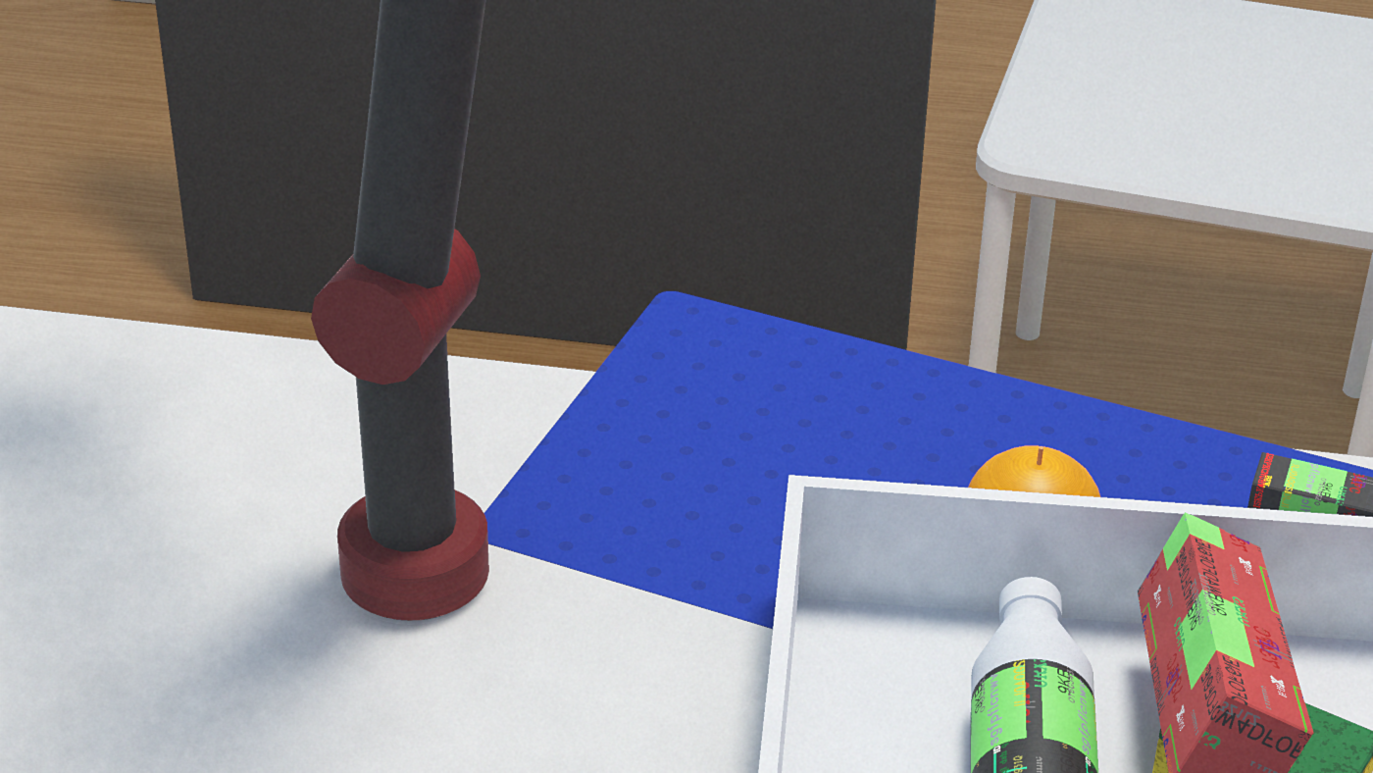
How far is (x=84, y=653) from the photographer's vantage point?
1.194 metres

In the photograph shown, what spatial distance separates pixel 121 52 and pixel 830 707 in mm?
2473

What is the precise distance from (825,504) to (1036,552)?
0.107m

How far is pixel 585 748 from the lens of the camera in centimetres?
114.7

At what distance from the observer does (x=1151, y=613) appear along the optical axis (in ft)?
3.737

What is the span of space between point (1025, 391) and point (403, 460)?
38.9 centimetres

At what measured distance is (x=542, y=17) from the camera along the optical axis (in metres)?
2.607

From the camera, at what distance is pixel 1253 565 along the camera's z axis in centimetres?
113.7

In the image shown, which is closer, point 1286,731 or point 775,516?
point 1286,731

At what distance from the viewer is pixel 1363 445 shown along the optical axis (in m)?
2.372

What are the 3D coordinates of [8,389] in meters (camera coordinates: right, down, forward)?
(-0.380, 0.002, 1.367)

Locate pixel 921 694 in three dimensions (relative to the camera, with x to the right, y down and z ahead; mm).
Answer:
(113, 148, 1175)

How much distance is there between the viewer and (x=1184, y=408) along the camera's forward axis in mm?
2770

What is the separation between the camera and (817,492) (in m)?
1.189

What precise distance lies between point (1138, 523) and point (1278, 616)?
105mm

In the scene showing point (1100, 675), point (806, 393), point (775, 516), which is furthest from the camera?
point (806, 393)

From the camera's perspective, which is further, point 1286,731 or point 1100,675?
point 1100,675

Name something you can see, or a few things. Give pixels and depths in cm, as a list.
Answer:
- box [1220, 656]: 102.6 cm
